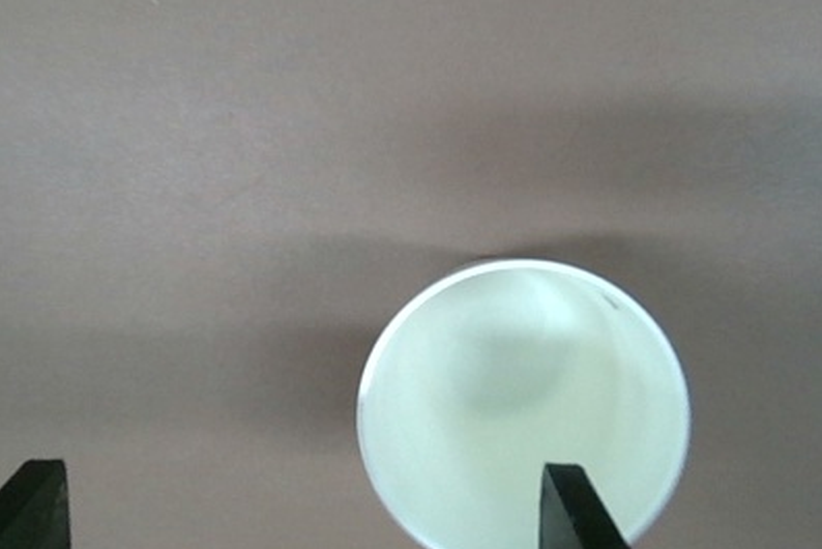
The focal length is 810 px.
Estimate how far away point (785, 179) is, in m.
0.257
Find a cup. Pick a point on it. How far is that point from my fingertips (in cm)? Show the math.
Where the fingertips would meet: at (304, 507), depth: about 16.4 cm
Cup: at (516, 369), depth: about 26.8 cm
Ahead = object depth - fingertip depth = 26.8 - 16.4 = 10.4 cm
Right of the fingertips: about 6.5 cm
Down from the fingertips: about -0.7 cm
Distance = sqrt(ahead^2 + right^2 + down^2) = sqrt(10.4^2 + 6.5^2 + (-0.7)^2) = 12.3 cm
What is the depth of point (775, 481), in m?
0.263
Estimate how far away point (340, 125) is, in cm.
27.1
